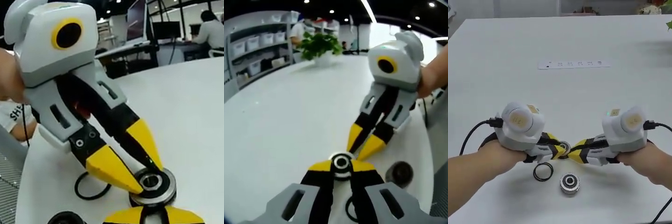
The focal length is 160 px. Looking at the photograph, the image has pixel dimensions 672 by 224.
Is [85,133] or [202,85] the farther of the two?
[202,85]

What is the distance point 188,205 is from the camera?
106mm

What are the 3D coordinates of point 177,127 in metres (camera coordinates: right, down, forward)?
(0.093, 0.022, 0.213)

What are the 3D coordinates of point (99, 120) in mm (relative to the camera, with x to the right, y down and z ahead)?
(-13, 9, 159)

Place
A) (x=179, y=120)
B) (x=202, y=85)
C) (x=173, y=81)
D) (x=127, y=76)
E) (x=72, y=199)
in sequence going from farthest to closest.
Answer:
(x=127, y=76) → (x=173, y=81) → (x=202, y=85) → (x=179, y=120) → (x=72, y=199)

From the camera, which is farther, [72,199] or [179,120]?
[179,120]

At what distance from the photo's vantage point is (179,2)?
289.9cm

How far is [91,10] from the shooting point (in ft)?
0.382

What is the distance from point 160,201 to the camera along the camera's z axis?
105mm

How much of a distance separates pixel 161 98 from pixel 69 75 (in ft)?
0.733

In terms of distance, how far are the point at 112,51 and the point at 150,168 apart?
57.4 cm

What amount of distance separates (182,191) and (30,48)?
0.566ft

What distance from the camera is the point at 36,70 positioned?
0.113m

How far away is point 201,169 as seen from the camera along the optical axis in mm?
135

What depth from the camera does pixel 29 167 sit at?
0.228 m

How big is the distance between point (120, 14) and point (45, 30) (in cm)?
527.5

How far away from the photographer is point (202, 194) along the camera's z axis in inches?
4.30

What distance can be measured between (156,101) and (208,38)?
180.0 centimetres

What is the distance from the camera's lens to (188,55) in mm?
1772

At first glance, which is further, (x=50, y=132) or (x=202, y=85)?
(x=202, y=85)

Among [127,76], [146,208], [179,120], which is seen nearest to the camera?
[146,208]

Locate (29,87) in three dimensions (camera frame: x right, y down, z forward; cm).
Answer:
(-7.5, -2.3, 13.0)

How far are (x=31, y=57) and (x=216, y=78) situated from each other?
17.35 inches
